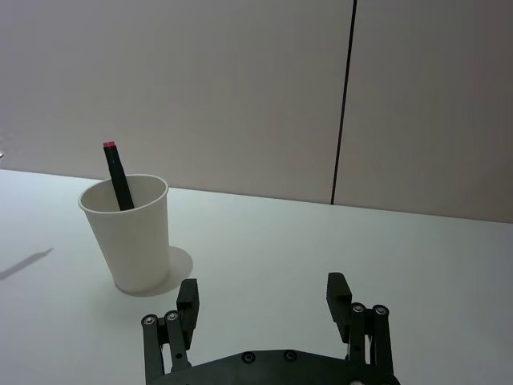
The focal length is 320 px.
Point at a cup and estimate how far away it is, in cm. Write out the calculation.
Position in the image: (132, 237)
Endpoints: (100, 247), (167, 216)
Apparent span = √((167 - 100)² + (247 - 216)²) = 74 px
Real span ≈ 7.4 cm
Distance = focal length × real span / apparent span = 320 × 7.4 / 74 = 32.0 cm
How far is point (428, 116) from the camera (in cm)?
42.3
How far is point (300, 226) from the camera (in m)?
0.470
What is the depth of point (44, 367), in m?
0.285
